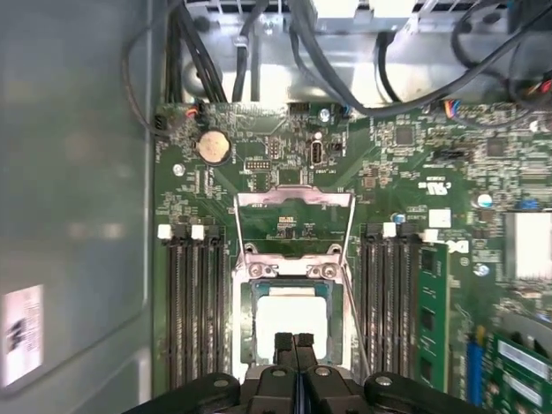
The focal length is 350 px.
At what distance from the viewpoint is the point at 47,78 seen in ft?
0.425

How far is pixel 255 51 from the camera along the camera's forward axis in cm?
24.6

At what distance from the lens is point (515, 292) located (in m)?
0.220

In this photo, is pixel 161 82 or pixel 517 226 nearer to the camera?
pixel 517 226

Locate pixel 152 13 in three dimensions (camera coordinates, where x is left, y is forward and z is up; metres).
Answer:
(0.080, 0.227, 0.125)

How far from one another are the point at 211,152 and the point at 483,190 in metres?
0.176

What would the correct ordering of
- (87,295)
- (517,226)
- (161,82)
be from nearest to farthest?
1. (87,295)
2. (517,226)
3. (161,82)

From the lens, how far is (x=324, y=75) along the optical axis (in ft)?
0.591

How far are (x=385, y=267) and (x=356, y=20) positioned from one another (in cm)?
14.2

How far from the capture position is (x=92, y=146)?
0.527 ft

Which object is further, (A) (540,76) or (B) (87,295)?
(A) (540,76)

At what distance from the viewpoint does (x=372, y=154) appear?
22.6cm

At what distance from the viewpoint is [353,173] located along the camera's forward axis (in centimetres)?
22.6

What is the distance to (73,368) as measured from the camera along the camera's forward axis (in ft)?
0.482

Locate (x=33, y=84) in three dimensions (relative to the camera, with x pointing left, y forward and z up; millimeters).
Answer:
(85, 122, 43)

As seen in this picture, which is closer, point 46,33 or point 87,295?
point 46,33

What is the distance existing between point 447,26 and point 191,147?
19.5 cm

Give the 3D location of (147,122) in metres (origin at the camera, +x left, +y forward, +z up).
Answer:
(0.081, 0.222, 0.054)

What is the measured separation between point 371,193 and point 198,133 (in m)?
0.119

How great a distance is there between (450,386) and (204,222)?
0.190 meters

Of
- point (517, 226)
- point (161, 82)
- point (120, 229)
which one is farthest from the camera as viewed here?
point (161, 82)

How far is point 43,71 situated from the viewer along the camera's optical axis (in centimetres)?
12.7

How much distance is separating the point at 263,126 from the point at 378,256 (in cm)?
11.1
